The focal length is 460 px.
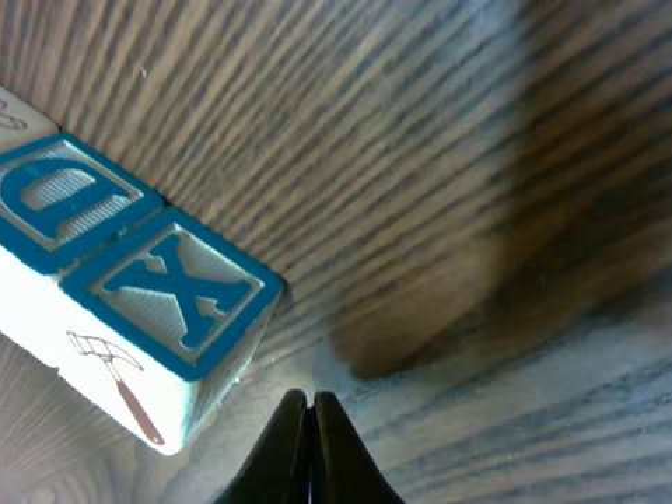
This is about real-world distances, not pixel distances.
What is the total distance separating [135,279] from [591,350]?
0.07 metres

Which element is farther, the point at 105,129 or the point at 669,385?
the point at 105,129

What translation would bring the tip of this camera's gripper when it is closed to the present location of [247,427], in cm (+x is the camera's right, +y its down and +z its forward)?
(-2.0, 1.6, 3.5)

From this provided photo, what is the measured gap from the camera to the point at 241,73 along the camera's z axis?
7.1cm

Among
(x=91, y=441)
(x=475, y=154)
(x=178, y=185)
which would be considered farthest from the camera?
(x=91, y=441)

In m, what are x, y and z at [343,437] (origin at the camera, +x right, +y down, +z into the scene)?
(0.001, 0.029, 0.072)

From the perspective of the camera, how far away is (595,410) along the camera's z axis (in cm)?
7.7

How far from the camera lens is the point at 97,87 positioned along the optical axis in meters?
0.09

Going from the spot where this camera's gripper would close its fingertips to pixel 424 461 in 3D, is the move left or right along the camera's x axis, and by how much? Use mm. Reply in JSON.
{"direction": "right", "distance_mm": 26}

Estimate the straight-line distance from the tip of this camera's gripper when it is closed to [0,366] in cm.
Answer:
18.3

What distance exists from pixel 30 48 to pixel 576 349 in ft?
0.38

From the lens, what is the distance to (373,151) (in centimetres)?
6.9

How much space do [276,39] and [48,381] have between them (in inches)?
7.23

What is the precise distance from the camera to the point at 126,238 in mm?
82

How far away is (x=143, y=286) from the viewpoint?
0.08 metres

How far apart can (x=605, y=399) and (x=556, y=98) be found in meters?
0.05

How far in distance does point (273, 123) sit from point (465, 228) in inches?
1.36

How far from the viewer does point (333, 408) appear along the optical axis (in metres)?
0.08

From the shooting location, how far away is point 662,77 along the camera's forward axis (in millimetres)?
51

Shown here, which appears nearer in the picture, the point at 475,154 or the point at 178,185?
the point at 475,154

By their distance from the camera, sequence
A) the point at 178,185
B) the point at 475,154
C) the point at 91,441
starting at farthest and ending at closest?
the point at 91,441 > the point at 178,185 > the point at 475,154

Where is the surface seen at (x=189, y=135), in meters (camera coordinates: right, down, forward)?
(-0.027, -0.022, 0.082)

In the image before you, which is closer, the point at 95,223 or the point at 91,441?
the point at 95,223

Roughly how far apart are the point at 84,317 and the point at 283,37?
5.3 cm

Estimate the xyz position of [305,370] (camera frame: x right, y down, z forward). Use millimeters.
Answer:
(-7, 27, 104)

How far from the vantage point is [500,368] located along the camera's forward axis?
0.266ft

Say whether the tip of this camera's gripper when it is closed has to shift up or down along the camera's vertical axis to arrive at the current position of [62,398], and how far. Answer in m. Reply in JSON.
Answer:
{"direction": "down", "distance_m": 0.028}
